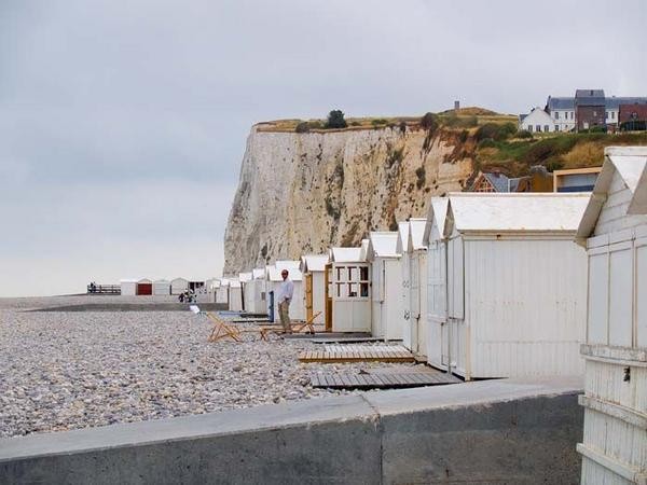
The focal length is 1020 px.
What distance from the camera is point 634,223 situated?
673 cm

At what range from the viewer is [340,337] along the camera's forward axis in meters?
26.0

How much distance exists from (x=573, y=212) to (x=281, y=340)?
526 inches

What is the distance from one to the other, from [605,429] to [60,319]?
132 feet

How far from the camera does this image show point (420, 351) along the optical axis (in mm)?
18500

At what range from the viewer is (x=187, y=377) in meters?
16.8

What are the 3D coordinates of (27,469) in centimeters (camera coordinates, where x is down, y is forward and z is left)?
(177, 795, 230)

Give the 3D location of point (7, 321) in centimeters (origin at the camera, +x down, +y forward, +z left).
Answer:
(347, 4466, 1384)

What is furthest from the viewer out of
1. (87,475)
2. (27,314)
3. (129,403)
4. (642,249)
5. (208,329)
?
(27,314)

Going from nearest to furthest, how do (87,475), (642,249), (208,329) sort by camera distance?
1. (642,249)
2. (87,475)
3. (208,329)

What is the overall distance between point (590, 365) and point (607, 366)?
0.39 meters

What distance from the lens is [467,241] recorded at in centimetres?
1401

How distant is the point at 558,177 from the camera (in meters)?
51.6

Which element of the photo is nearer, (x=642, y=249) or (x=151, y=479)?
(x=642, y=249)

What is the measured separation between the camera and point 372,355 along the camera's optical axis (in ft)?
63.9

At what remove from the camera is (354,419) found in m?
8.32

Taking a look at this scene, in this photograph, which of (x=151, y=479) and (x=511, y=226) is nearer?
(x=151, y=479)

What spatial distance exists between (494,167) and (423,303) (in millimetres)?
57251

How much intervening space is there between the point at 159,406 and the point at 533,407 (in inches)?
231

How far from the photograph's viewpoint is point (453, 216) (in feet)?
47.5

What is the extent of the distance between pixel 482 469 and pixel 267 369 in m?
9.62

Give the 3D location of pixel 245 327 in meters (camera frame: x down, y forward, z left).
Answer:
(2.96, 35.75, 2.74)

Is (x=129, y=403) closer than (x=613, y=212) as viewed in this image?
No
